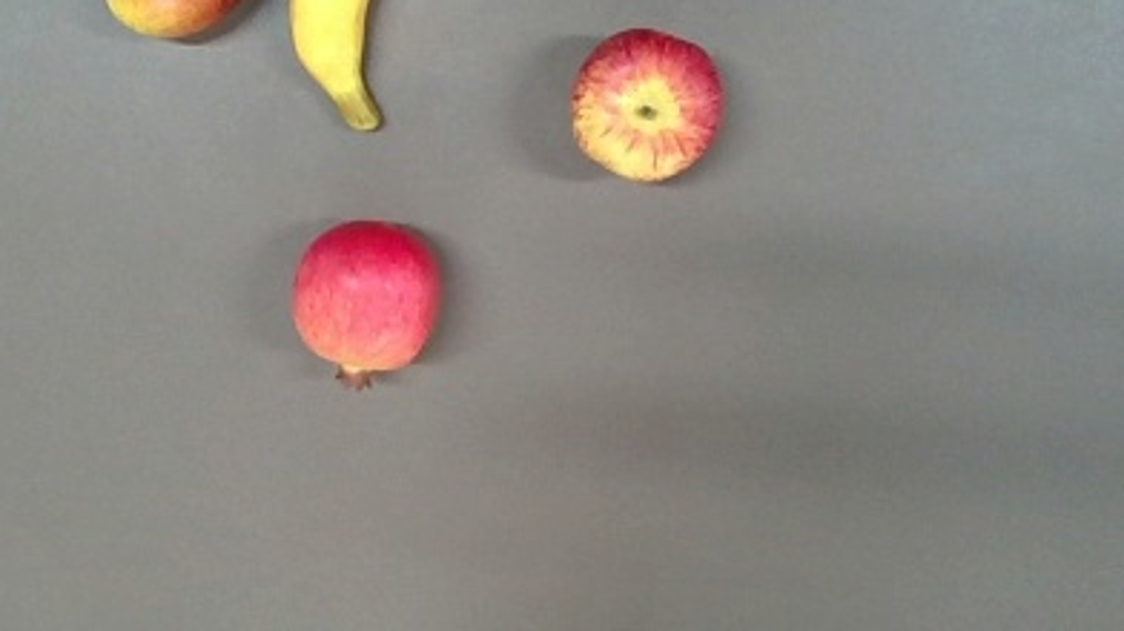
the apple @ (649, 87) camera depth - 528 mm
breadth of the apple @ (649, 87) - 72 mm
